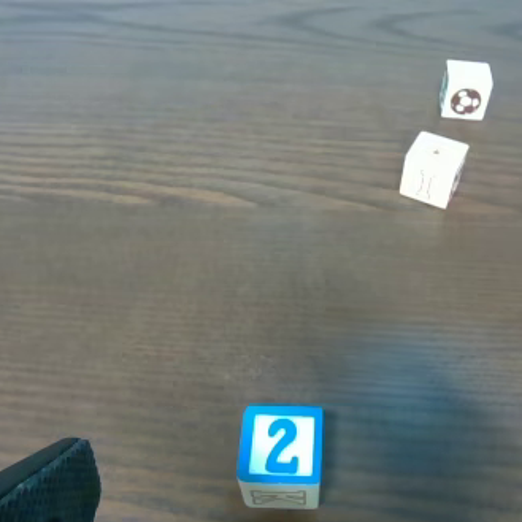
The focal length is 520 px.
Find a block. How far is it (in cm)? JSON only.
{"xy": [281, 427], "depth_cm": 19.0}
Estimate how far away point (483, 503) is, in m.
0.206
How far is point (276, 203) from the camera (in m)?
0.312
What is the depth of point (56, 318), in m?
0.255
